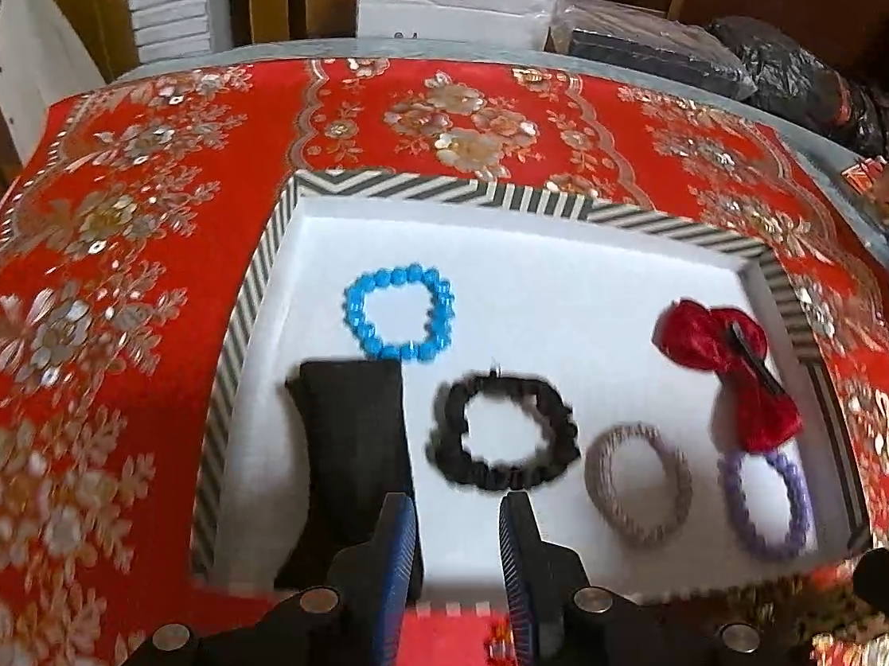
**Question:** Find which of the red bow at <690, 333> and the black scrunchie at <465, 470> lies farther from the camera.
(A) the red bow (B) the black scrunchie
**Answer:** A

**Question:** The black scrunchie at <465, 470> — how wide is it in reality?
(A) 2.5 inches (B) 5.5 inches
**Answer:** A

